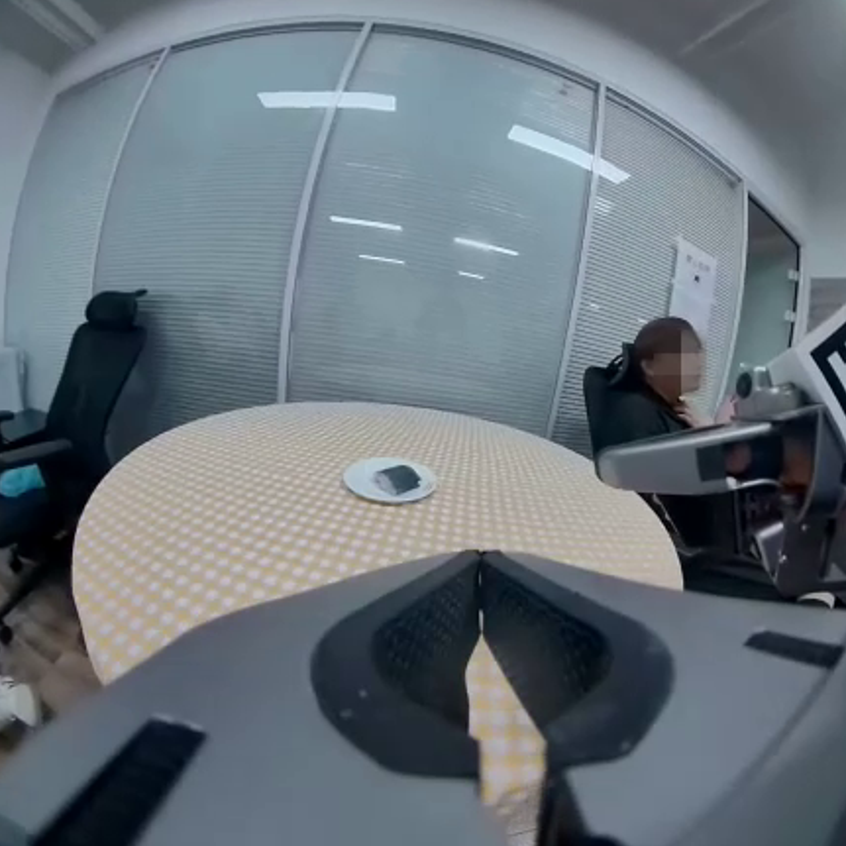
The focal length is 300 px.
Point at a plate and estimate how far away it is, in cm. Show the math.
Location: (358, 477)
Edge pixels: (344, 480), (436, 480)
Size in the image = 436 - 344 = 92 px
True size ≈ 14.7 cm
Distance from the camera = focal length · true size / size in the image = 300 · 14.7 / 92 = 47.9 cm
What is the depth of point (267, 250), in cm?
87.8
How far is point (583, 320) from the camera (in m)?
1.157
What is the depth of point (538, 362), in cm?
116.7
